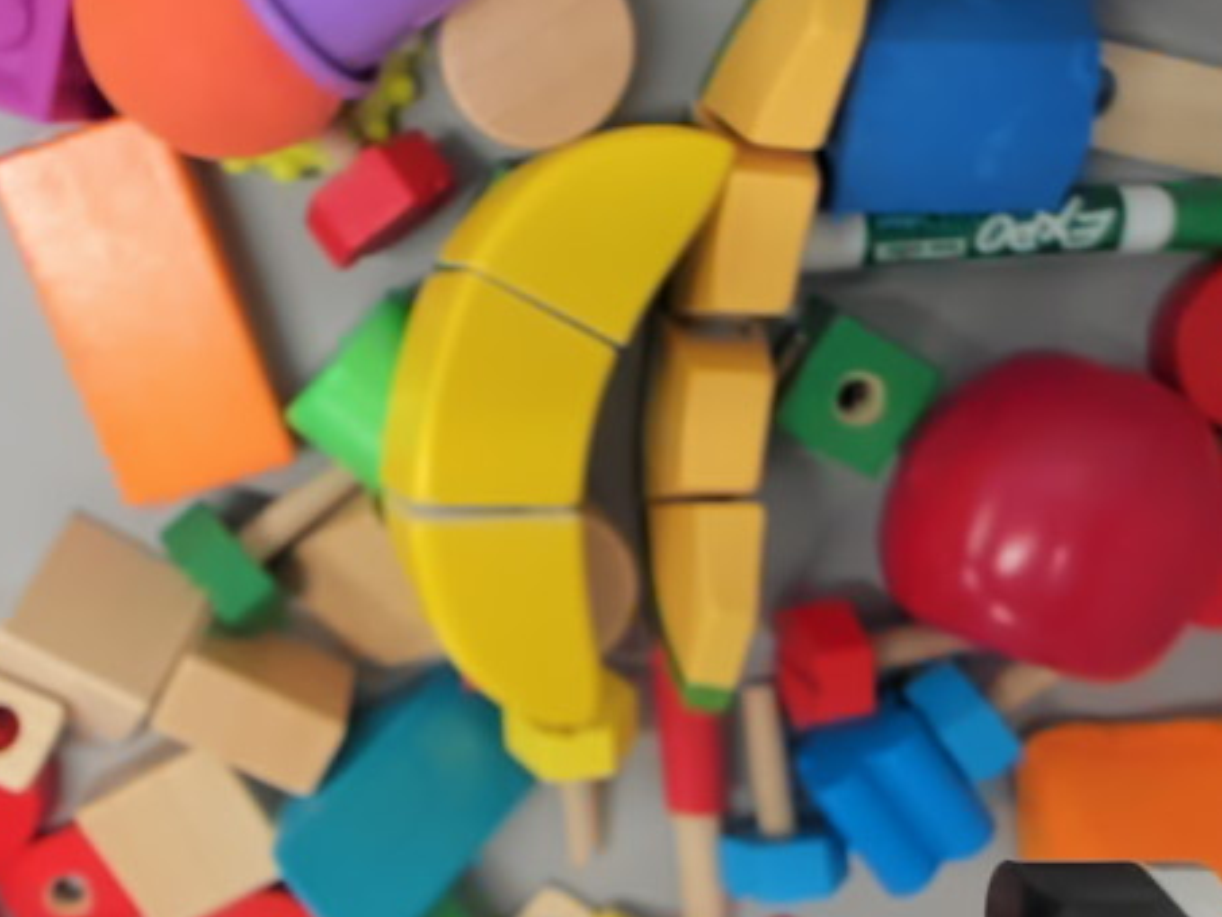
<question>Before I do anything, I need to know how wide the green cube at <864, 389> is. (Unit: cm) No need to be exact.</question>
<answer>Just about 3 centimetres.</answer>
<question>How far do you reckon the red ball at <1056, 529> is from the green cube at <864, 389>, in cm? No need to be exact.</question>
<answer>Approximately 6 centimetres.</answer>
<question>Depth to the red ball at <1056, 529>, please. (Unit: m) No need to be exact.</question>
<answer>I'd estimate 0.30 metres.</answer>
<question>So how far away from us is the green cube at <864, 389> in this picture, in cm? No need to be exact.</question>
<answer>34 centimetres, roughly.</answer>
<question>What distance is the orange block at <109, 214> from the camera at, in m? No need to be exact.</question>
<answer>It's roughly 0.33 metres from the lens.</answer>
